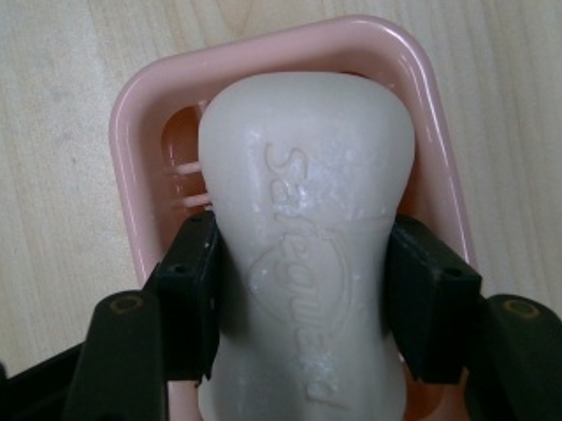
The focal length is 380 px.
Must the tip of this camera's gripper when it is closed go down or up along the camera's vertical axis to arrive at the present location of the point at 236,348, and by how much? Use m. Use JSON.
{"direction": "down", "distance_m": 0.020}

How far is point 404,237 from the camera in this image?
79 millimetres

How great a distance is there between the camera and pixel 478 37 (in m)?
0.130

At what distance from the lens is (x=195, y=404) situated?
3.27 inches

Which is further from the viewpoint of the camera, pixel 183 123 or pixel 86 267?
pixel 86 267

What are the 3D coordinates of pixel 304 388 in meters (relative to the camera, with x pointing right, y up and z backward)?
(0.004, -0.031, -0.067)

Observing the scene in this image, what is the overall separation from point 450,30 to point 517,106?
0.034 m

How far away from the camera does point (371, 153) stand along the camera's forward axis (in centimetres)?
6.9

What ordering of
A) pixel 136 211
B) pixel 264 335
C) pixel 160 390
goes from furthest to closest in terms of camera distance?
pixel 136 211
pixel 264 335
pixel 160 390

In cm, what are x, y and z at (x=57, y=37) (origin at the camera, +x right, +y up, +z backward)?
(-7.7, 6.0, -12.7)

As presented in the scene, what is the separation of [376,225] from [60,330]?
4.61 inches

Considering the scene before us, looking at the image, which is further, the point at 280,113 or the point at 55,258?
the point at 55,258

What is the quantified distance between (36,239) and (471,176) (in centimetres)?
15.1

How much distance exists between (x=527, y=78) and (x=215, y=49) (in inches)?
4.12

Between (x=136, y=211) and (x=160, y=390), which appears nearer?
(x=160, y=390)

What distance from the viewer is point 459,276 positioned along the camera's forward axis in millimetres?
68

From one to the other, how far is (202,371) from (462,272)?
0.049m

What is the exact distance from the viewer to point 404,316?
0.245ft

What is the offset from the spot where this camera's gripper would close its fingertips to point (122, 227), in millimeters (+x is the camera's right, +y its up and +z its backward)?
(-57, 1, -16)

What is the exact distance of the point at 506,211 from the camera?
0.433ft

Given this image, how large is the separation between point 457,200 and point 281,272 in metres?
0.056

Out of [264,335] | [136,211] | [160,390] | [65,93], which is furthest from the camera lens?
[65,93]

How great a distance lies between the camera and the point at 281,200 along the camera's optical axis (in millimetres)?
68

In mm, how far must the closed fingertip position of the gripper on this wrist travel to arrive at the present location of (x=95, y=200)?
69

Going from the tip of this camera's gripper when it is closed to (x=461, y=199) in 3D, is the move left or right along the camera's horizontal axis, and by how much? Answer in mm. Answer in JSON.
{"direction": "right", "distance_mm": 43}

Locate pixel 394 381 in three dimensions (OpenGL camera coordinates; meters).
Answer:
(0.023, -0.034, -0.077)

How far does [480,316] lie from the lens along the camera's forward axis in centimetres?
6.6
